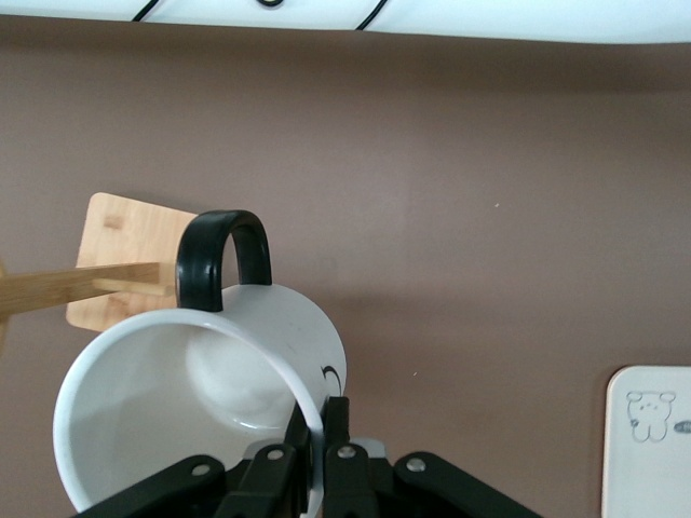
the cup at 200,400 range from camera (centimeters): 21
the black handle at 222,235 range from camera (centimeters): 16
